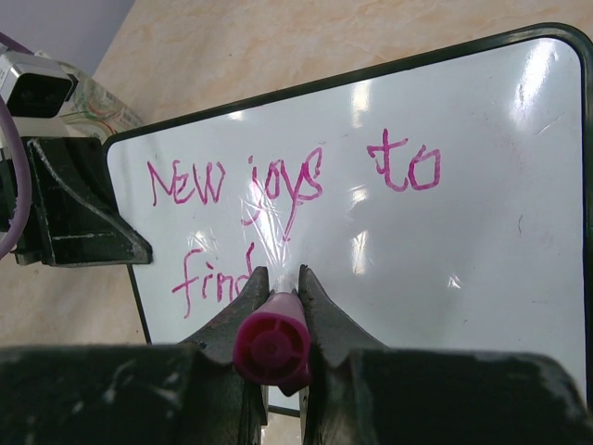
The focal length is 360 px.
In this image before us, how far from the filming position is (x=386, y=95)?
17.7 cm

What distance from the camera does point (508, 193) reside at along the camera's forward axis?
16.6 cm

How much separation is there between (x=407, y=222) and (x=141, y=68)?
568 millimetres

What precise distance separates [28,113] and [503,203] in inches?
13.15

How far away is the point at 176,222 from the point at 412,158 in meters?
0.166

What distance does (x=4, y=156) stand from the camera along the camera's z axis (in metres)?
0.264

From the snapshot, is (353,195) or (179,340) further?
(179,340)

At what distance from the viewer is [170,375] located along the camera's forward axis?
0.034 meters

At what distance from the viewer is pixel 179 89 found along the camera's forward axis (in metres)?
0.513

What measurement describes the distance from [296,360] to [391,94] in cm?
15.1

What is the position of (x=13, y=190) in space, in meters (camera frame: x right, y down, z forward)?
(-0.211, -0.026, 0.267)

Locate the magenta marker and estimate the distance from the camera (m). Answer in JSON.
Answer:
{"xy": [271, 345], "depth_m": 0.060}

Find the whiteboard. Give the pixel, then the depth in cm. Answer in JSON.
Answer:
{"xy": [482, 232], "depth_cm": 17.4}

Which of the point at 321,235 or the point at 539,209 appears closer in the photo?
the point at 539,209

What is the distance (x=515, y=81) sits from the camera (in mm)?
154

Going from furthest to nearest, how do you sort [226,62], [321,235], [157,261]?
[226,62]
[157,261]
[321,235]

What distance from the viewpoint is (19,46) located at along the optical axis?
287mm

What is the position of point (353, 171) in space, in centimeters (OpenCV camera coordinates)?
(3.0, -2.9, 19.3)

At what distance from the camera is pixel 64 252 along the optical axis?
28.2cm
